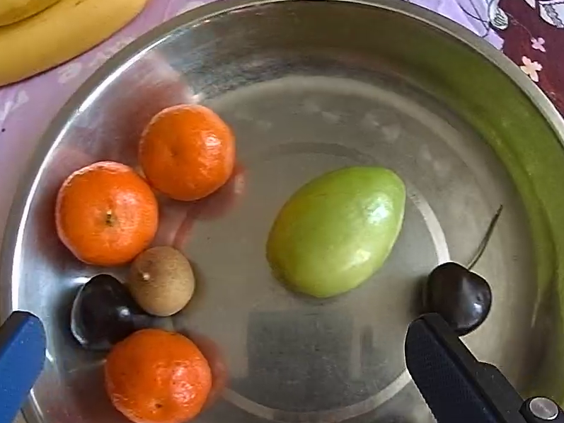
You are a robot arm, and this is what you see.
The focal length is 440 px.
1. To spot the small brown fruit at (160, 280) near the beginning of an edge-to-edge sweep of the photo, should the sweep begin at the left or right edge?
left
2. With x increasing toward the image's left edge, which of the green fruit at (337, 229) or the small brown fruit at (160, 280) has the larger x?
the small brown fruit
